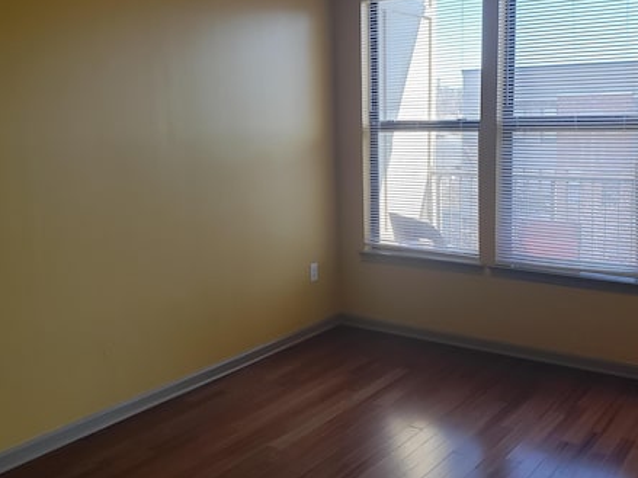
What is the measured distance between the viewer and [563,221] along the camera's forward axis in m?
3.86

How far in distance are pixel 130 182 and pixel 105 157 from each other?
0.60 ft

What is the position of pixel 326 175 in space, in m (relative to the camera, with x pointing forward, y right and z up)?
(4.67, 0.05, 0.44)

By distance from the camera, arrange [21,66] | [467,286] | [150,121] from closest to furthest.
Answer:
[21,66]
[150,121]
[467,286]

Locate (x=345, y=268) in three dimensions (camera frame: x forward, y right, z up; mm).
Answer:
(4838, 187, -203)

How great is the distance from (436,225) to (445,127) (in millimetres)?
637

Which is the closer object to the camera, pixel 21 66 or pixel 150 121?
pixel 21 66

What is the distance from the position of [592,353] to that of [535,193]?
96cm

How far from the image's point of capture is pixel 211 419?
3.45 m

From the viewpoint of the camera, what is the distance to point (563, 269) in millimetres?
3874

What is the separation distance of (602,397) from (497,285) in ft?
2.95

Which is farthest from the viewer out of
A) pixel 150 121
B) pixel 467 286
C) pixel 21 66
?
pixel 467 286

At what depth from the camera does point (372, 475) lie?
2.85 metres

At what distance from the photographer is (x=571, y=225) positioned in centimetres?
383

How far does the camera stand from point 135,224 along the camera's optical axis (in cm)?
345

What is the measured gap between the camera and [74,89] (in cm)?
310

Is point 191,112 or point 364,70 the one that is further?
point 364,70

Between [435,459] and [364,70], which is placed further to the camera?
[364,70]

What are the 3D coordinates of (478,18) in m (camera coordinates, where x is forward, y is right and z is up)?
(3.96, 0.95, 1.31)

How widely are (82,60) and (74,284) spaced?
1.02m

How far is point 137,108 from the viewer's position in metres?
3.38

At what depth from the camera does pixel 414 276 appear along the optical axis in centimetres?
448

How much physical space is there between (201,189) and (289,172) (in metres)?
0.76
